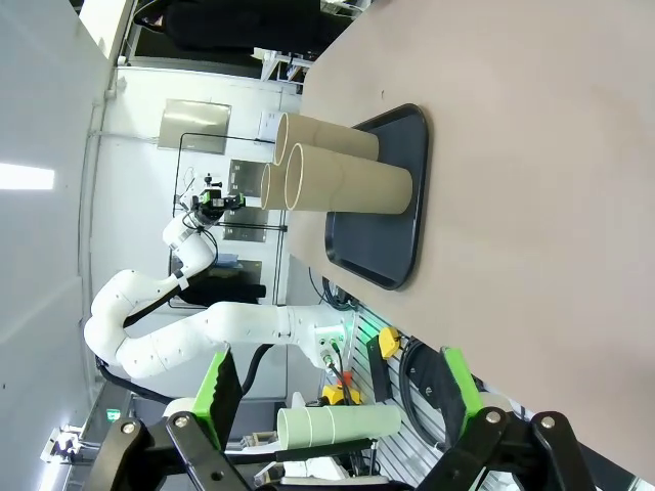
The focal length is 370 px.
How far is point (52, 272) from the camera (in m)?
2.815
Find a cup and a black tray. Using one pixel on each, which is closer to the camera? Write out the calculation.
Cup: at (325, 179), depth: about 43.6 cm
Black tray: at (374, 246), depth: about 58.2 cm
Depths: 43.6 < 58.2
Closer: cup
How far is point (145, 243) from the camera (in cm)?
394.5
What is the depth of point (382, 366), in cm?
80.7
